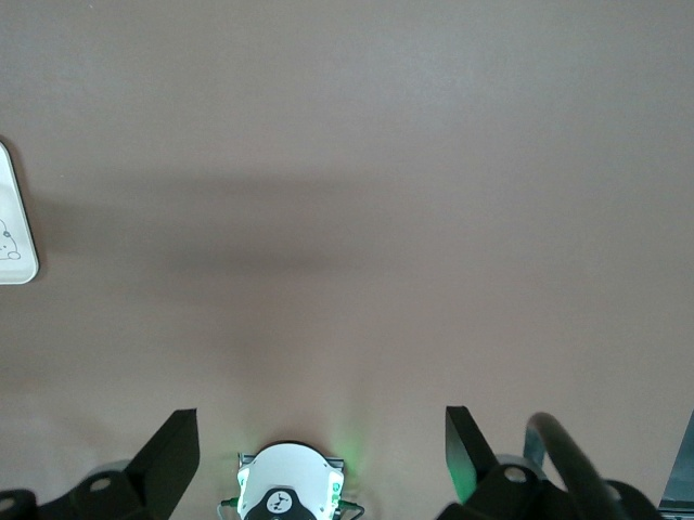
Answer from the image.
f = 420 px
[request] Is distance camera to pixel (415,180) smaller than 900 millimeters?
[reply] yes
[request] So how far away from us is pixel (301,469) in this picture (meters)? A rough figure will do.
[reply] 0.69 meters.
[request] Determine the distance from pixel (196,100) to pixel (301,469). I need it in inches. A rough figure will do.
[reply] Best guess: 23 inches.
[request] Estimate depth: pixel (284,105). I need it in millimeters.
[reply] It's about 549 millimeters away.
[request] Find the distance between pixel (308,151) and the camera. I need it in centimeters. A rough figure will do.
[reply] The camera is 57 centimeters from pixel (308,151).
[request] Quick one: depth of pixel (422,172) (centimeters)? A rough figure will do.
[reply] 57 centimeters.
